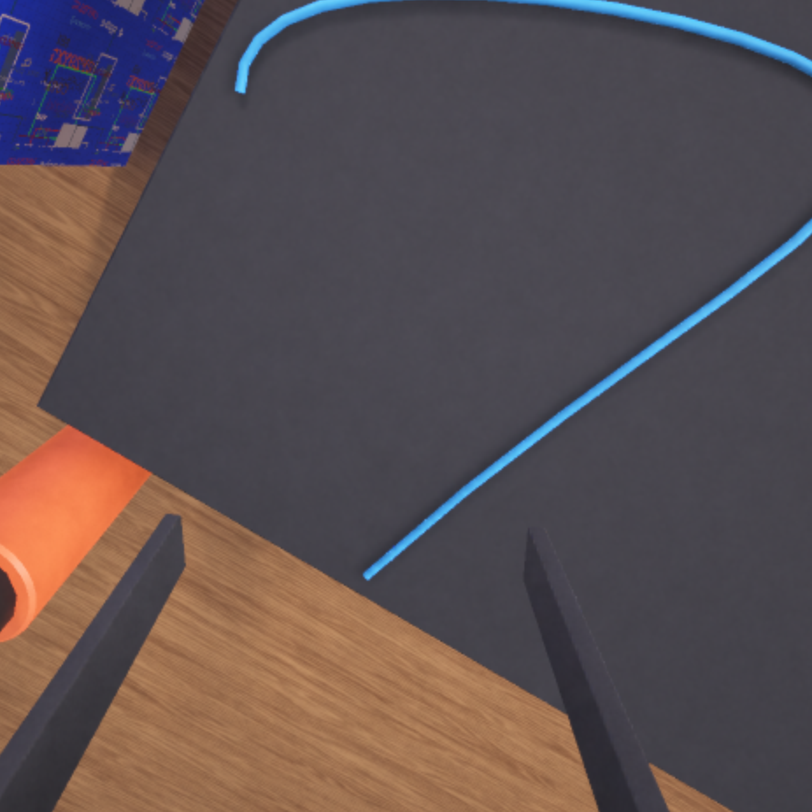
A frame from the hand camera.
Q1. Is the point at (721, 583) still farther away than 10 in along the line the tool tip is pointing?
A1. No

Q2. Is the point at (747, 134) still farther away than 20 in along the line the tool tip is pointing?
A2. No

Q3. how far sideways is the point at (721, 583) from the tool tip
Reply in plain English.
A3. Measured left/right from the fingertips, the point at (721, 583) sits 8.6 in right.

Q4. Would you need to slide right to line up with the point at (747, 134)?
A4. Yes

